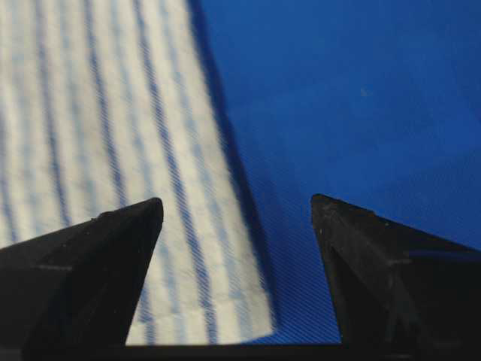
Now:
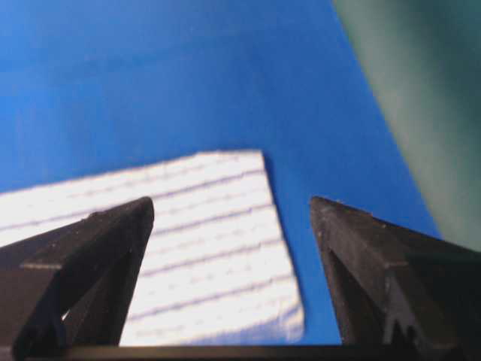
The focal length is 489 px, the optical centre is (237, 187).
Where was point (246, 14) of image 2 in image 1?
out of view
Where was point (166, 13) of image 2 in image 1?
out of view
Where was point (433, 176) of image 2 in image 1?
out of view
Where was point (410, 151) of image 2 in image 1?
out of view
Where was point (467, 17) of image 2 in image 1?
out of view
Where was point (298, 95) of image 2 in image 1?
out of view
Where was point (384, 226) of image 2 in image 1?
on the gripper
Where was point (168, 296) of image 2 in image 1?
out of view
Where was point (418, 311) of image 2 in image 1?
on the gripper
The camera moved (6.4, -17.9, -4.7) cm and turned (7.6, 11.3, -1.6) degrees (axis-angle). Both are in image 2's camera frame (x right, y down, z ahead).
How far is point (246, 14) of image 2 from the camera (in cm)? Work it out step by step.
Match in image 1: out of view, so can't triangulate
Depth by eye ≈ 41.4 cm
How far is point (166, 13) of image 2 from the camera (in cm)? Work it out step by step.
Match in image 1: out of view, so can't triangulate
Depth by eye ≈ 41.1 cm
